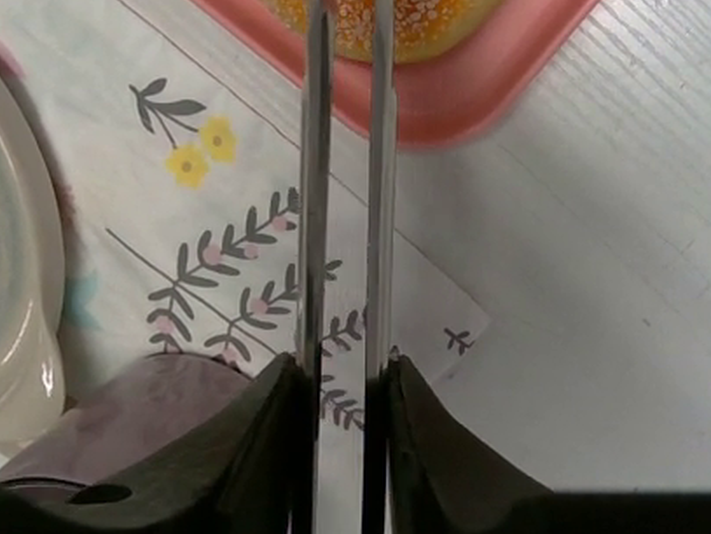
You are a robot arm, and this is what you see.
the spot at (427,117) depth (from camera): 0.212 meters
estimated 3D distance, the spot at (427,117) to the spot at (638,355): 0.107 meters
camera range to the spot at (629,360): 0.229 meters
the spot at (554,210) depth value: 0.217 meters
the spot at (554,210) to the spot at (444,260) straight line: 0.039 meters
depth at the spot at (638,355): 0.228 meters
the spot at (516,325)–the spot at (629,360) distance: 0.040 meters
